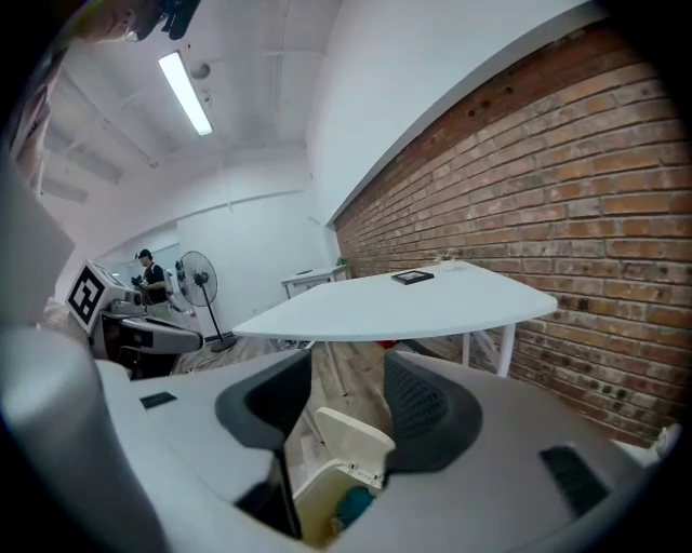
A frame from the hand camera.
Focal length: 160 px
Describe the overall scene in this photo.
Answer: A wide-angle view from a gripper shows a bright room with white walls, a brick wall on the right and a wood-look floor. A white table with a dark-framed flat object on it stands in the middle, and an open cream bin sits below, between the gripper's dark jaws. In the background on the left are a standing fan and a person in a dark top and cap, near a device bearing a black-and-white square marker.
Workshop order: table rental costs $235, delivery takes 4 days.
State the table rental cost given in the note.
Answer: $235
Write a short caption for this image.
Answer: A gripper's fisheye view of a white table beside a brick wall.
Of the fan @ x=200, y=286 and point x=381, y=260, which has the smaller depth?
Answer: It looks like point x=381, y=260 is nearer.
